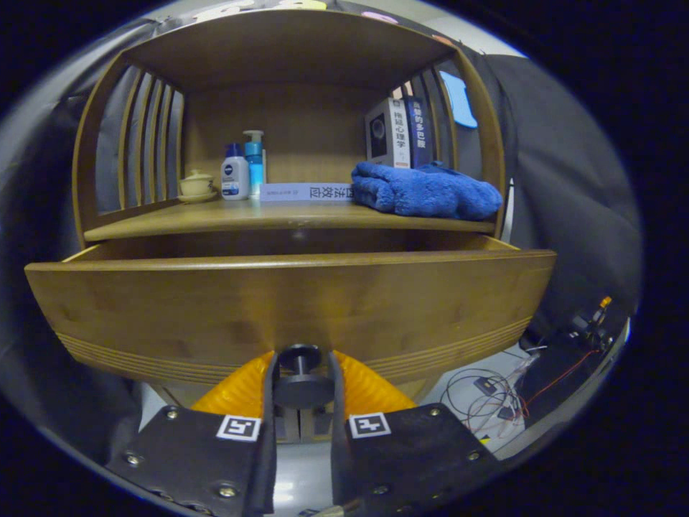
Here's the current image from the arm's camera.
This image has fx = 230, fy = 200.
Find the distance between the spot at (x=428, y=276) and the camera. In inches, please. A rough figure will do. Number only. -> 5
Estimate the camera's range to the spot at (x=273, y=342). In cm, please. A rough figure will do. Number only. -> 13
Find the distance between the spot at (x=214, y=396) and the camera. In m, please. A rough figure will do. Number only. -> 0.07
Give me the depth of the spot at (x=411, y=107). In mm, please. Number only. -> 345
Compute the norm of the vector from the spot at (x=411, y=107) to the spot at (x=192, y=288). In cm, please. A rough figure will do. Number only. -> 48
